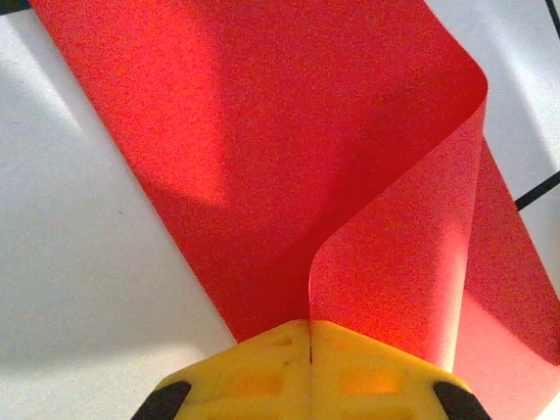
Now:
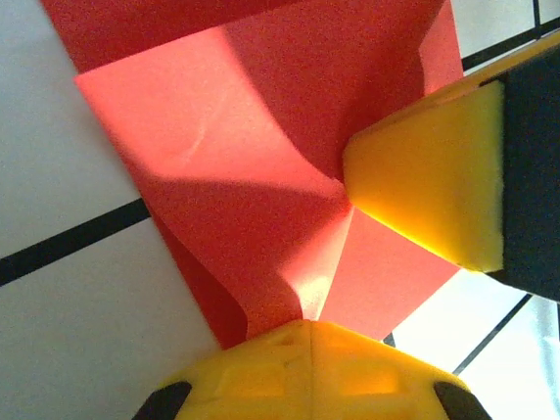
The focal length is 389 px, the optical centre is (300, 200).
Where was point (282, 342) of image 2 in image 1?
on the gripper
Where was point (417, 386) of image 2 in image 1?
on the gripper
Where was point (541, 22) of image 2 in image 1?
out of view
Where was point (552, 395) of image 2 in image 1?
out of view
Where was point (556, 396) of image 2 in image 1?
out of view
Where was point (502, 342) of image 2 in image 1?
out of view
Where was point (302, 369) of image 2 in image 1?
on the gripper
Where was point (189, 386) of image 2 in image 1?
on the gripper
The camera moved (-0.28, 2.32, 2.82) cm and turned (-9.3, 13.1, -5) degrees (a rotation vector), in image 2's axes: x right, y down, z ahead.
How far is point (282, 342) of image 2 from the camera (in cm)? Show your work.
Match in image 1: it moves with the camera, so can't triangulate
Estimated depth ≈ 8.1 cm
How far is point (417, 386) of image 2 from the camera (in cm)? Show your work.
Match in image 1: it moves with the camera, so can't triangulate
Estimated depth ≈ 6.3 cm
